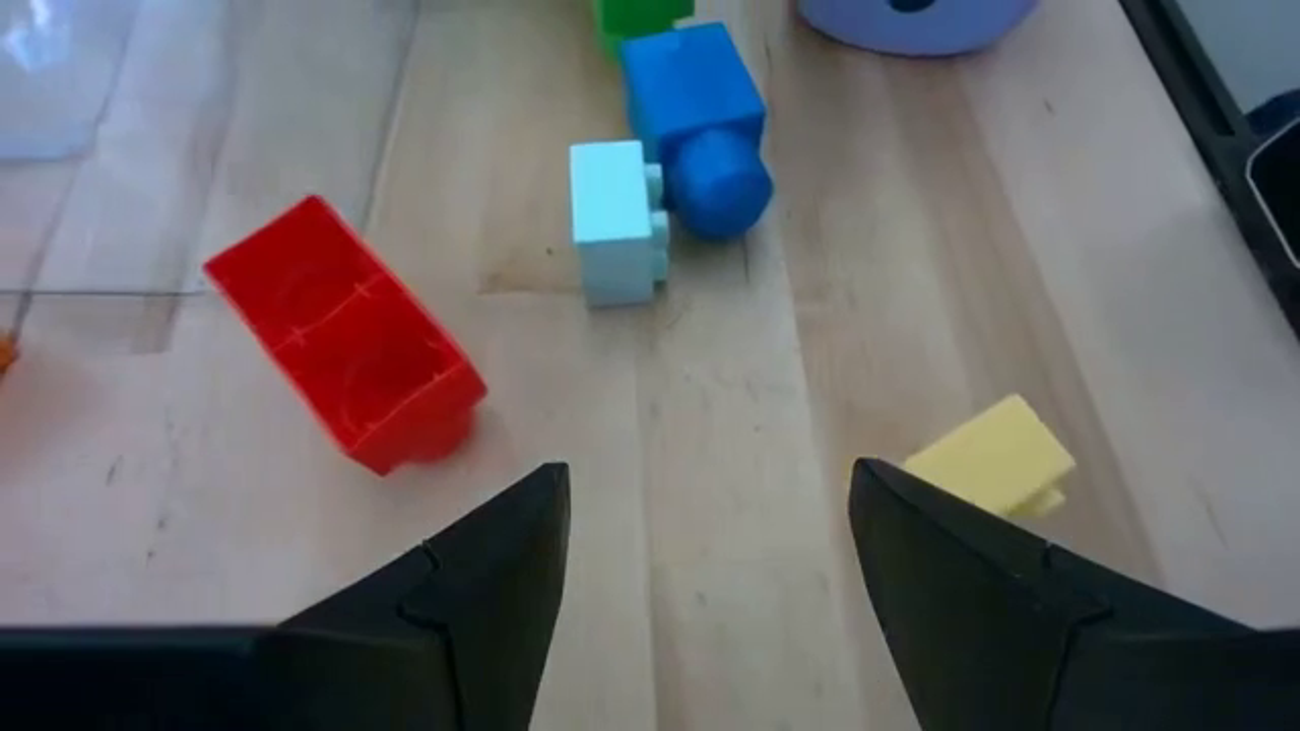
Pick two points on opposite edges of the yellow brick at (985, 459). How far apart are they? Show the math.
Actual span: about 2.2 cm
Endpoints: (963, 424), (1022, 517)
Span in pixels = sqrt((1022 - 963)^2 + (517 - 424)^2) = 110 px
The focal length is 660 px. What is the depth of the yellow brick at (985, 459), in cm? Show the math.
Distance = focal length * actual span / span in pixels = 660 * 2.2 / 110 = 13.2 cm
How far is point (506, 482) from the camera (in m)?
0.167
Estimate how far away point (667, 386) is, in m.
0.177
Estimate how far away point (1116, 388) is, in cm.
17.7
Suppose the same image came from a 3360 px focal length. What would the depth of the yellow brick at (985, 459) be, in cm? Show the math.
Distance = focal length * actual span / span in pixels = 3360 * 2.2 / 110 = 67.2 cm
